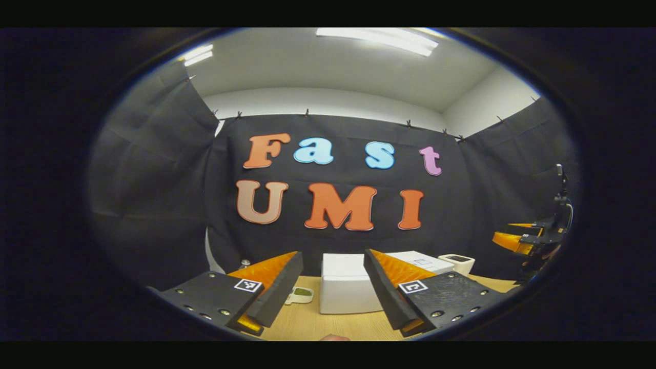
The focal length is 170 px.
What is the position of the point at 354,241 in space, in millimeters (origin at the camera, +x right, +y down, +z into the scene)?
(142, 327, 815)

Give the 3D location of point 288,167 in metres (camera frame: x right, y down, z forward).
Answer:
(-0.236, -0.134, 0.944)

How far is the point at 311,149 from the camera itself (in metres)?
0.98

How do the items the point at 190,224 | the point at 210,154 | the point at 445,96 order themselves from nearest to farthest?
the point at 190,224, the point at 210,154, the point at 445,96

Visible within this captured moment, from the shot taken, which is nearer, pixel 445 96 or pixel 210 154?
pixel 210 154

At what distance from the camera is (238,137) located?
3.320 ft

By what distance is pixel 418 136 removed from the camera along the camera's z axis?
3.328 feet

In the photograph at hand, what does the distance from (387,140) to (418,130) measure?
0.33 meters

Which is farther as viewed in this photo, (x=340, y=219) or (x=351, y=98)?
(x=351, y=98)

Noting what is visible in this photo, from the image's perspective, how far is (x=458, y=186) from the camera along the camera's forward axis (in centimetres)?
88.5

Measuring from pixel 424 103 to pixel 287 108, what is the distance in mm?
1802

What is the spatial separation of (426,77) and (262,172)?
213.3cm

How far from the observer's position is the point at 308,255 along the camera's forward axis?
0.81 meters

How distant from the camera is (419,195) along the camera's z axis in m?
0.87

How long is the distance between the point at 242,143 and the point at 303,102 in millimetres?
878

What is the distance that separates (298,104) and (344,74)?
0.68 meters

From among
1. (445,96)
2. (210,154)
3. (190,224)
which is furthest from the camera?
(445,96)

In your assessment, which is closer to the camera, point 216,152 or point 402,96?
point 216,152

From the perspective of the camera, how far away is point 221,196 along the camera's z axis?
36.24 inches

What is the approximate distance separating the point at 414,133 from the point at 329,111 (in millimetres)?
869

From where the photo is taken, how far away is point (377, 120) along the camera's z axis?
41.58 inches

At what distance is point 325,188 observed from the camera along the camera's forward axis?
899 millimetres

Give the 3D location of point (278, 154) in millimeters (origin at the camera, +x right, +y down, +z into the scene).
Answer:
(-310, -233, 974)
